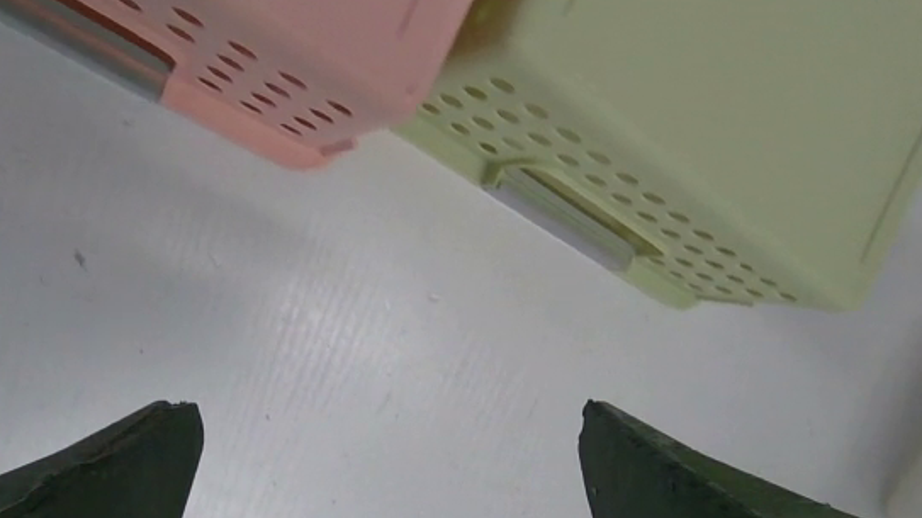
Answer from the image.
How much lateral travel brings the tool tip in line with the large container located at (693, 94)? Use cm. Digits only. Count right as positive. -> 9.6
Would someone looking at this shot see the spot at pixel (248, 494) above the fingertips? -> no
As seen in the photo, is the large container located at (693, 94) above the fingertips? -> yes
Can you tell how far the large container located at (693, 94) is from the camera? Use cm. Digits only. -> 20.7
